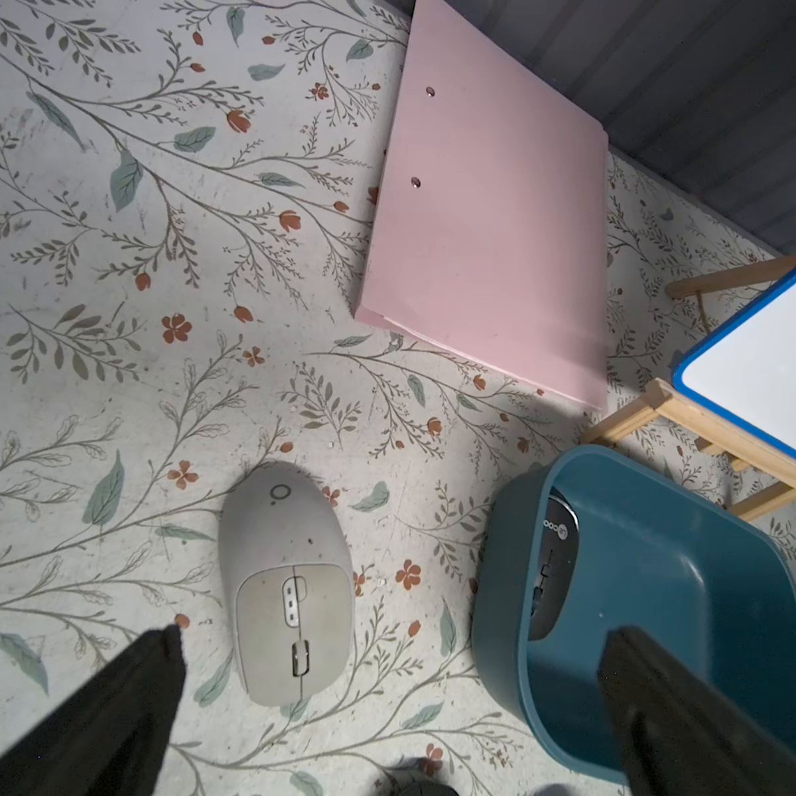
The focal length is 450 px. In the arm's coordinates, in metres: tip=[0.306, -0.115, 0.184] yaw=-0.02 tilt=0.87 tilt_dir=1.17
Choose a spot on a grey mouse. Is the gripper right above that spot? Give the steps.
Grey mouse: pixel (287, 584)
Spot straight below the gripper: (273, 597)
Offset right in the image ≈ 0.006 m
Offset up in the image ≈ 0.005 m
Image right, in the arm's axes = (cos(yaw), sin(yaw)) = (cos(-0.02), sin(-0.02)) = (1.000, -0.020)
Image up, in the arm's axes = (-sin(yaw), cos(yaw)) = (0.020, 1.000)
Move = offset right × image right + offset up × image up = 0.006 × (1.000, -0.020) + 0.005 × (0.020, 1.000) = (0.006, 0.005) m
Goal = tip + move = (0.306, -0.115) + (0.006, 0.005) = (0.312, -0.110) m
Length of the move = √(0.006² + 0.005²) = 0.008 m
Lined up (within 0.02 m)? 0.008 < 0.02, so yes
